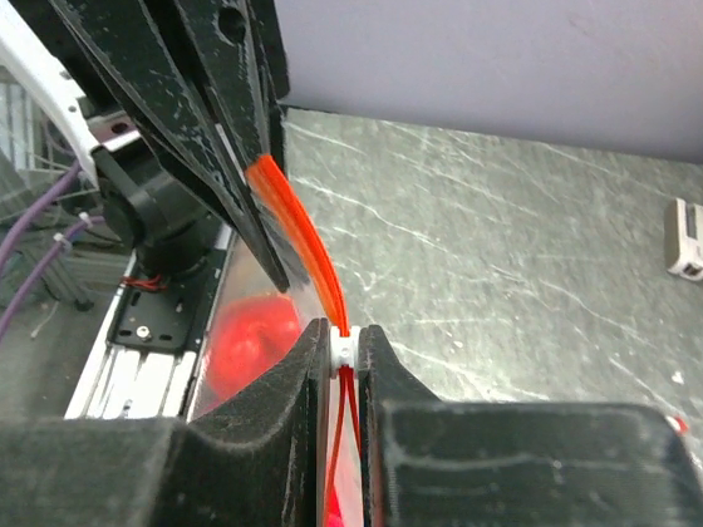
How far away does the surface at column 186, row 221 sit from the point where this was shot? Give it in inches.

15.6 inches

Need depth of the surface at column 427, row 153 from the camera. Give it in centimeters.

61.9 centimeters

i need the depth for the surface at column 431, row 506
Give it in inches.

1.2 inches

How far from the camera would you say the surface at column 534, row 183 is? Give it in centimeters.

60.4 centimeters

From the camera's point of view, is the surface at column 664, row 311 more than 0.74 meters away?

no

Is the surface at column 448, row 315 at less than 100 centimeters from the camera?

yes

